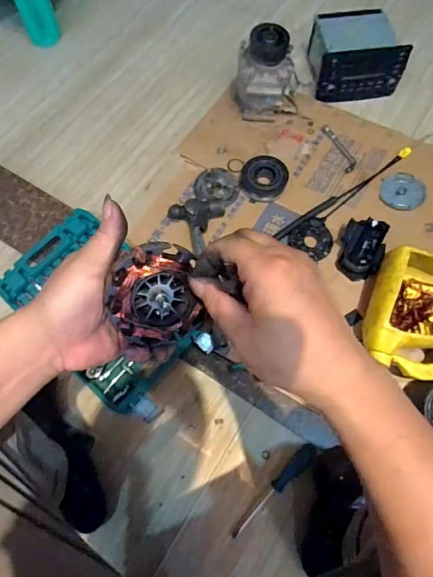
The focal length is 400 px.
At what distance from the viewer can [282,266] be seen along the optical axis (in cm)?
23.6

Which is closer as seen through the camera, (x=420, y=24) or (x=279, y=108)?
(x=279, y=108)

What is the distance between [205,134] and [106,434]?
72.8 centimetres

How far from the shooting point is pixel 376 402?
23.2cm

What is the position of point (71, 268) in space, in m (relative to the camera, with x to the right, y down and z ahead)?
(-0.098, -0.014, 0.273)

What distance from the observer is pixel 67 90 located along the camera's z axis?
109.6cm

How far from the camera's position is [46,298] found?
27.0 cm

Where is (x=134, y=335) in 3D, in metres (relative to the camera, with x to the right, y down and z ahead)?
(-0.061, 0.035, 0.301)

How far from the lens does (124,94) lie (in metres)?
1.093

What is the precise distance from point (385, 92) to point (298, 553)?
1.073 m

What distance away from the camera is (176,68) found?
3.717 feet

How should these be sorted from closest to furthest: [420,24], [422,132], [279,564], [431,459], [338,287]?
[431,459]
[279,564]
[338,287]
[422,132]
[420,24]

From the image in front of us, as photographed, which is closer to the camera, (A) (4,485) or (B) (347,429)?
(B) (347,429)

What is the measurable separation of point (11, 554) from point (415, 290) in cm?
77.3

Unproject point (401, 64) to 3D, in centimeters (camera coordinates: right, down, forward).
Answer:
(45.8, -55.5, 99.2)

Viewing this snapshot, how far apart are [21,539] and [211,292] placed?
27.5 cm

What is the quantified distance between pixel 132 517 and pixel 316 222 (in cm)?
67.4

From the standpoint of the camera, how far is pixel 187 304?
1.014ft

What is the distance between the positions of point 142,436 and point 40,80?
0.993m

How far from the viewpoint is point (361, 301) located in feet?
2.691

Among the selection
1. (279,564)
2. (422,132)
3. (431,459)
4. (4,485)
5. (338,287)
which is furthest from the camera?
(422,132)

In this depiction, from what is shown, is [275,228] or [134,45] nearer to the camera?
[275,228]

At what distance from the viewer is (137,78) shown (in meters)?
1.118
